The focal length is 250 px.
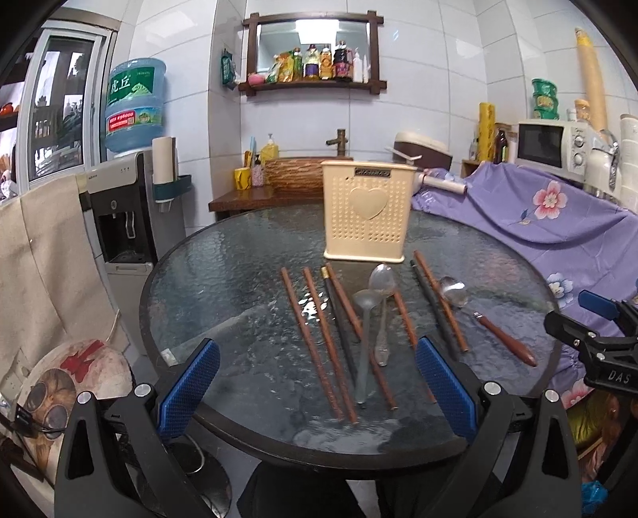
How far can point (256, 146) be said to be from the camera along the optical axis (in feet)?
3.929

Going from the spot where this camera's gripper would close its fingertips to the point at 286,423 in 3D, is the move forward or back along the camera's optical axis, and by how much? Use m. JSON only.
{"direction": "forward", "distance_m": 0.023}

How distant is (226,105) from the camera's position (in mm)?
914

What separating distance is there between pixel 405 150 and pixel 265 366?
3.679 ft

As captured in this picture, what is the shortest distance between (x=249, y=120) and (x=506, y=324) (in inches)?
54.94

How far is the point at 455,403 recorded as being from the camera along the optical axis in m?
0.066

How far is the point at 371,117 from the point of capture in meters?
1.116

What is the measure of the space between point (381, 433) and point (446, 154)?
1.216 m

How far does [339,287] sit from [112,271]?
1013 mm

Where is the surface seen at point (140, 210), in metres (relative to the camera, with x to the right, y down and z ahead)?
(-0.621, -0.203, 0.672)

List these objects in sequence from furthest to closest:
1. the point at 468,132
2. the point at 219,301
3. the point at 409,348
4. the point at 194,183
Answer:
the point at 468,132
the point at 194,183
the point at 219,301
the point at 409,348

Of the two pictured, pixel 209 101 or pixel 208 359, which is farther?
pixel 209 101

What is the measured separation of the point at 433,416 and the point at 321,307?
175 mm

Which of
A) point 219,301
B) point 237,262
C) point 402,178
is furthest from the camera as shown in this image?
point 237,262

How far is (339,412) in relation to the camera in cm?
16.2

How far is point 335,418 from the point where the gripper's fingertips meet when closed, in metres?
0.083

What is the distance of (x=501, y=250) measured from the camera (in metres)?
0.453

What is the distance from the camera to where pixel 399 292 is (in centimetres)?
31.2

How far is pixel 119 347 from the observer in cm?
82.8

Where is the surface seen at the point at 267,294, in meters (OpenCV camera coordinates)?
(-0.066, 0.034, 0.312)

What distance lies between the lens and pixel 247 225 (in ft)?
1.916

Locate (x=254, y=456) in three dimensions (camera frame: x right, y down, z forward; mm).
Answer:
(-47, 139, 136)

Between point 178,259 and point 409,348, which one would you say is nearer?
point 409,348

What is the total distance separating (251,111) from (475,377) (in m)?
1.436

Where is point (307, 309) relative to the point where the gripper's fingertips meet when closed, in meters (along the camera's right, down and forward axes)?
(-0.013, 0.014, 0.151)

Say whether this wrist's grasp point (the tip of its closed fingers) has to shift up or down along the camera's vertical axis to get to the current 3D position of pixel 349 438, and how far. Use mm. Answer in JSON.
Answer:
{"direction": "down", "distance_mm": 86}

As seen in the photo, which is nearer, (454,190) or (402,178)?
(402,178)
